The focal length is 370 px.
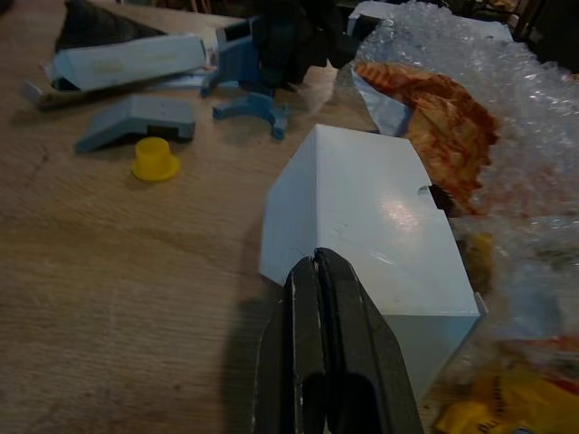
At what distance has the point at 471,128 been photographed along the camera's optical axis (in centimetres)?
18.7

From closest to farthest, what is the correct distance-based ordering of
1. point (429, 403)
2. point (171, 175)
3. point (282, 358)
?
point (282, 358), point (429, 403), point (171, 175)

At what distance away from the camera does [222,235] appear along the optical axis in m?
0.201

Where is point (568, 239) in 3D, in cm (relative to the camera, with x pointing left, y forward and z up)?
(-9.2, 12.0, -0.9)

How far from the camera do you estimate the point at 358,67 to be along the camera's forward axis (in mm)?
216

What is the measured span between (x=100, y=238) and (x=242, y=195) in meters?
0.082

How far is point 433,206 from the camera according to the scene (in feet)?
0.456

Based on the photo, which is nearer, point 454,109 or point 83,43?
point 454,109

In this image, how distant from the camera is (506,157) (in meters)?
0.166

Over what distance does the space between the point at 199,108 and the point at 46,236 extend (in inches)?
6.23

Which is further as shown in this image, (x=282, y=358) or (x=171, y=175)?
(x=171, y=175)

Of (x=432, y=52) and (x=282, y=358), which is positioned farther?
(x=432, y=52)

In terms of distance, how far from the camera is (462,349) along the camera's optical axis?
0.132 m

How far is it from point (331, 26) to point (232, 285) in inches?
8.65

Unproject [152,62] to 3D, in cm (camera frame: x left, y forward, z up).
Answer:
(11.8, 30.8, 12.8)

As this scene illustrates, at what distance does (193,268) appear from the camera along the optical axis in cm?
18.3

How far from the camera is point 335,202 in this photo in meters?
0.132

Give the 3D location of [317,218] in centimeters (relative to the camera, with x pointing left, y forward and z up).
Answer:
(-0.9, 12.6, -0.2)

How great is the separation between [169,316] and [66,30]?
342 millimetres

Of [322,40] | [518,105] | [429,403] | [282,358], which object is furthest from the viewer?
[322,40]

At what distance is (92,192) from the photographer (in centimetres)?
21.9

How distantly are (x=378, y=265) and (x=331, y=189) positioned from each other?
0.117 ft

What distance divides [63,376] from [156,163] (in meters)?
0.130
